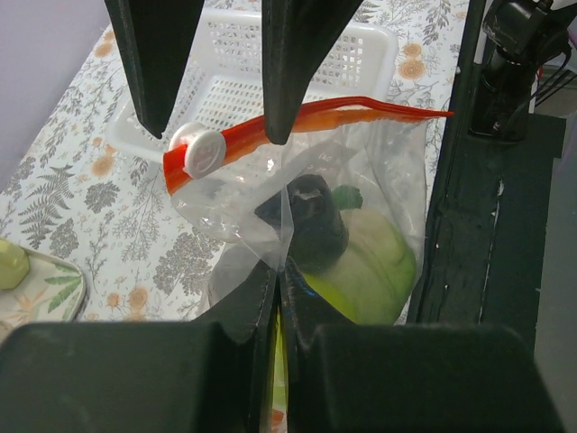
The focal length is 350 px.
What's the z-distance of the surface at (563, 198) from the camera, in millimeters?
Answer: Around 431 millimeters.
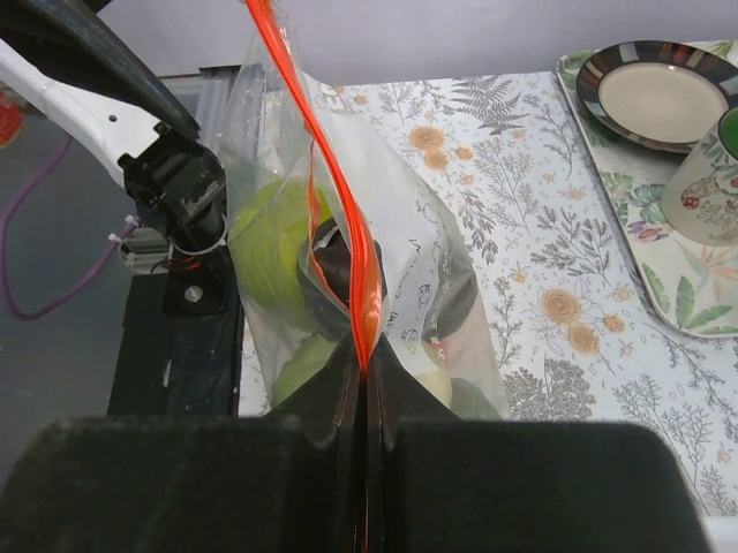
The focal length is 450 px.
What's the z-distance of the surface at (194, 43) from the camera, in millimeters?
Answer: Around 648 millimeters.
